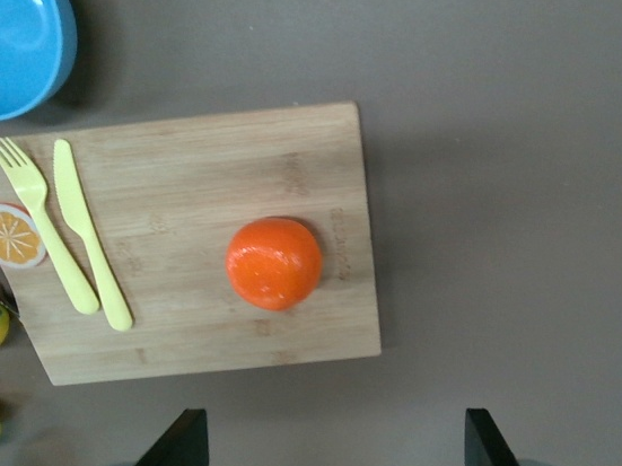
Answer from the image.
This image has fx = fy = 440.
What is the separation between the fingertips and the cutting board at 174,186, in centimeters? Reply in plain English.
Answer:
26.9 centimeters in a straight line.
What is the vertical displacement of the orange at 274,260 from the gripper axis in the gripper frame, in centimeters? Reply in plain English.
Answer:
I'd say 4.3 centimeters up.
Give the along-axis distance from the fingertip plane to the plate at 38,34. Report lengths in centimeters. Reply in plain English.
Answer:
16.9 centimeters.
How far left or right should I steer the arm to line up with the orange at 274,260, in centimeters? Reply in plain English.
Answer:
5.6 centimeters left.
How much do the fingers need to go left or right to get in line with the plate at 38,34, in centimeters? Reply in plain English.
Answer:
That's 22.6 centimeters left.
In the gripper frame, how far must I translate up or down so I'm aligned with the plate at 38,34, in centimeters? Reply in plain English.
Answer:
It's 20.7 centimeters up.
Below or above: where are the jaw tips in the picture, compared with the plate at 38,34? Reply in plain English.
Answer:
The jaw tips appear below the plate at 38,34 in the picture.
